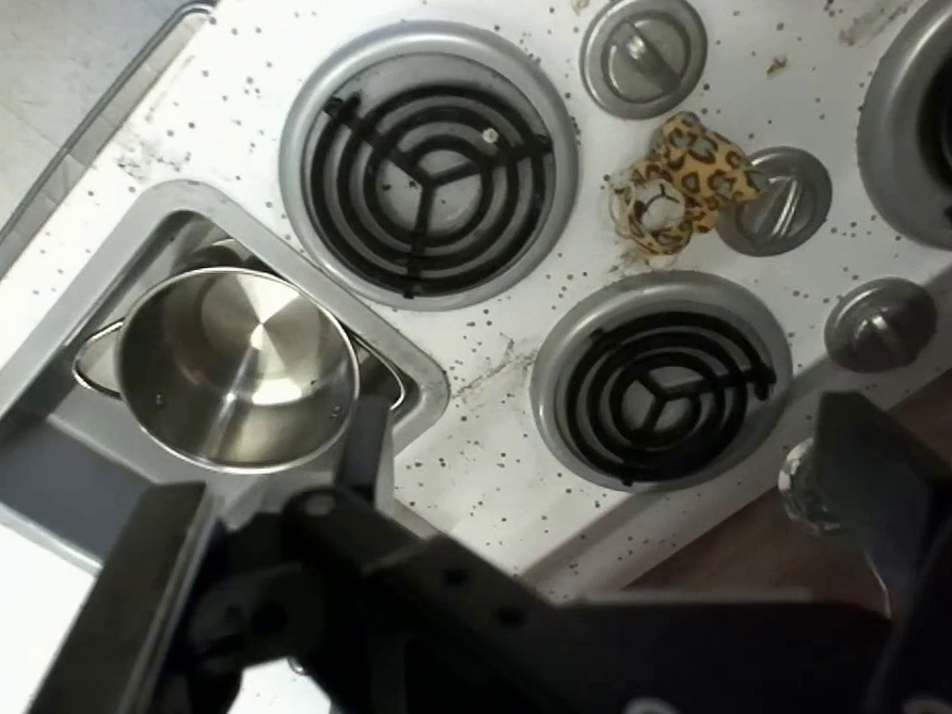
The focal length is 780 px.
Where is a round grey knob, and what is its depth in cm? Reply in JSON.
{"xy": [883, 320], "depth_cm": 38.8}
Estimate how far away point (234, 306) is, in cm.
42.1
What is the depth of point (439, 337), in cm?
40.1
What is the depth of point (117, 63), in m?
0.874
